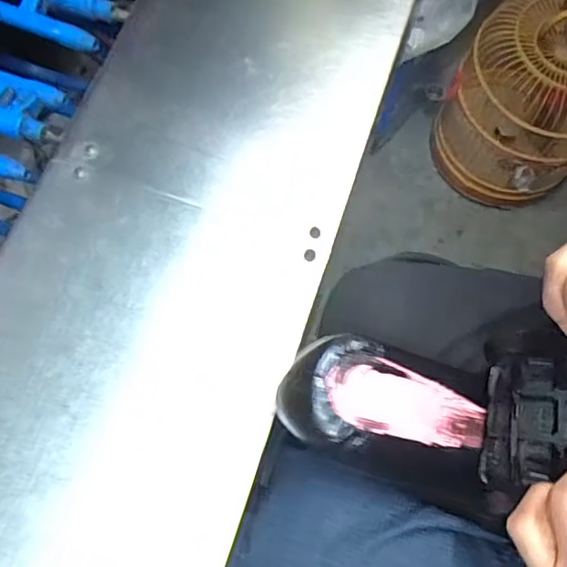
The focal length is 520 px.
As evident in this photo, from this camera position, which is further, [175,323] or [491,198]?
[491,198]

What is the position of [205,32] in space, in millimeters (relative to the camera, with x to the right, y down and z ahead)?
(-68, -220, 477)

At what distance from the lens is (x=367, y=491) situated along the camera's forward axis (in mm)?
305

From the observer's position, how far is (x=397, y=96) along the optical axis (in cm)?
125.3

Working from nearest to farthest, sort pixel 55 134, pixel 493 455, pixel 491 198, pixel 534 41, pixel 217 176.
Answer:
pixel 493 455
pixel 217 176
pixel 55 134
pixel 534 41
pixel 491 198

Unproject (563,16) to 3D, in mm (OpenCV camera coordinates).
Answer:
(509, -482, 945)

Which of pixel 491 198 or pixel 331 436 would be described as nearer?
pixel 331 436

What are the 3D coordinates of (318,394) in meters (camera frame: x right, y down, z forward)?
(0.018, 0.059, 0.272)

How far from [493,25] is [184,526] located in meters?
1.04

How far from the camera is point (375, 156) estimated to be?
127.9cm

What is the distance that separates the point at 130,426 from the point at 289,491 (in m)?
0.12

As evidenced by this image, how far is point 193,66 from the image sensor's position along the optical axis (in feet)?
1.51

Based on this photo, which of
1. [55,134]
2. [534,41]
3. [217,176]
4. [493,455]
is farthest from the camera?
[534,41]

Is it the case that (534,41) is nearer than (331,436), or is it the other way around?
(331,436)

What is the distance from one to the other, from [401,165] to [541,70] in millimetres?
391

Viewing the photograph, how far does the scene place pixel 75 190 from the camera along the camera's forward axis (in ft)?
1.37

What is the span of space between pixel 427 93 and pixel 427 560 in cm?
119.6

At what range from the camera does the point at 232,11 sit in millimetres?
488

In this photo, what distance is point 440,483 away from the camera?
0.29 meters

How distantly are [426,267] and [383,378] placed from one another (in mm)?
140

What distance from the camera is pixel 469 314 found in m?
0.35

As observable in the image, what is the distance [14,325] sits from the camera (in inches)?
14.96

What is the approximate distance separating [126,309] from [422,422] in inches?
8.80
